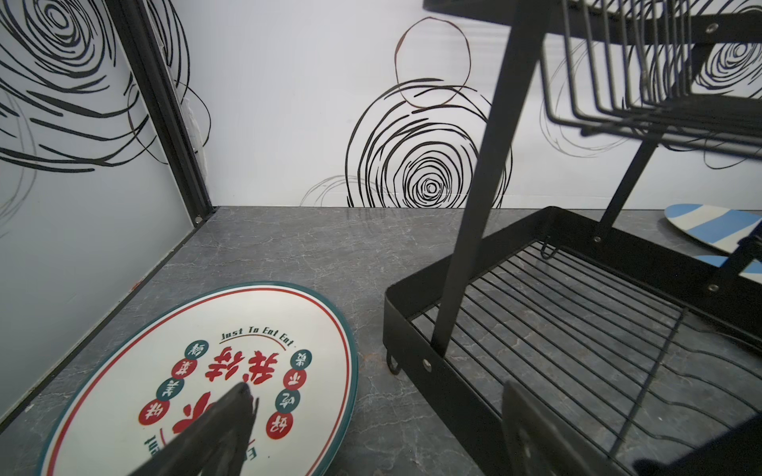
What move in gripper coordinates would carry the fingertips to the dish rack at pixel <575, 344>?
19.0 cm to the right / 11.2 cm down / 12.4 cm forward
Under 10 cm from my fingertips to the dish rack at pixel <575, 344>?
nope
